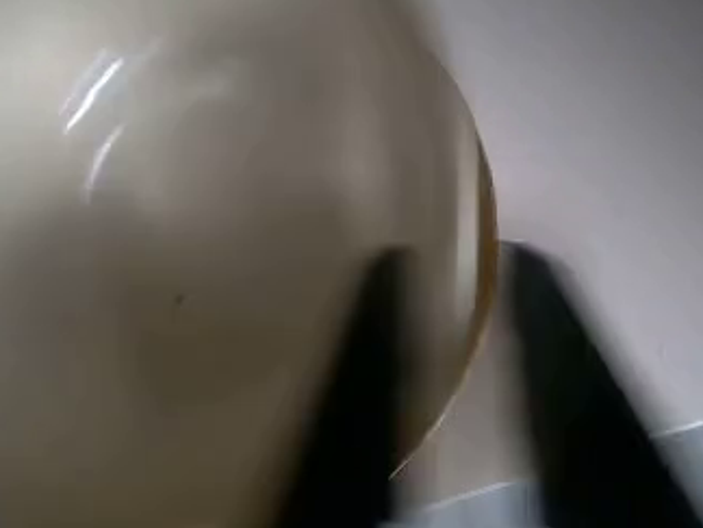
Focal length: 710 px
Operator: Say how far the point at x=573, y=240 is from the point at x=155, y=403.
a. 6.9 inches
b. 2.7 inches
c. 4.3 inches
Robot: c. 4.3 inches
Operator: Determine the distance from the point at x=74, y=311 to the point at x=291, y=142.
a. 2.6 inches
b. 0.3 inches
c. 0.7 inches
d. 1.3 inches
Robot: a. 2.6 inches
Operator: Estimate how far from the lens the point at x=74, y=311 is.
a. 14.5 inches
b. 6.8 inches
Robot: b. 6.8 inches
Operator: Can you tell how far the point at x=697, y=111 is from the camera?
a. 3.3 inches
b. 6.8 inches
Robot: b. 6.8 inches
